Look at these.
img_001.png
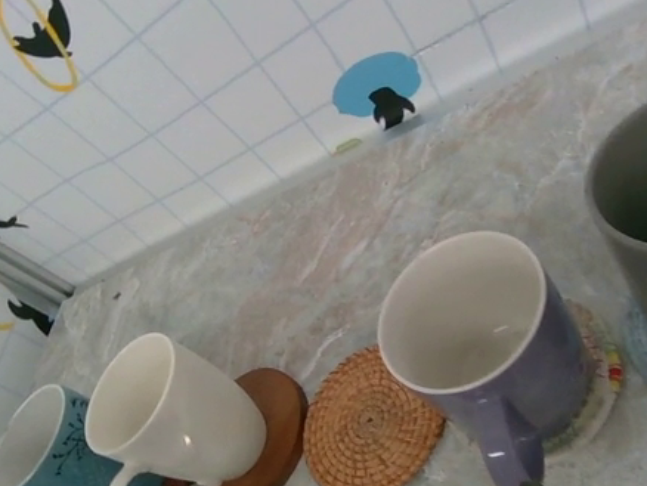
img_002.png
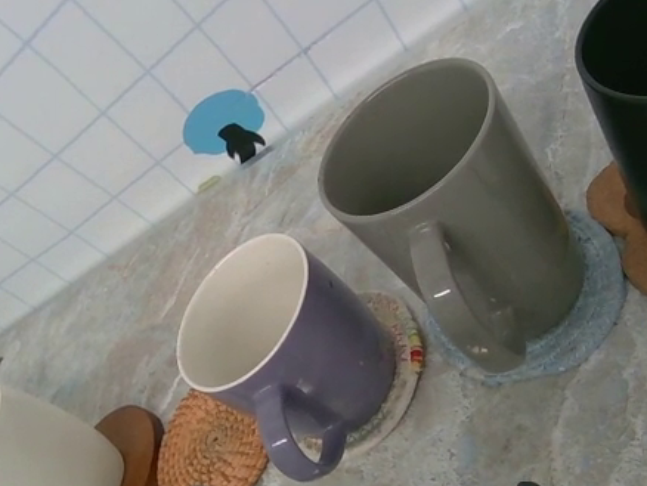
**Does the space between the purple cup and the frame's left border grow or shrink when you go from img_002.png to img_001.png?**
grow

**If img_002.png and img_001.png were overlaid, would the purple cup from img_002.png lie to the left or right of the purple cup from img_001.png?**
left

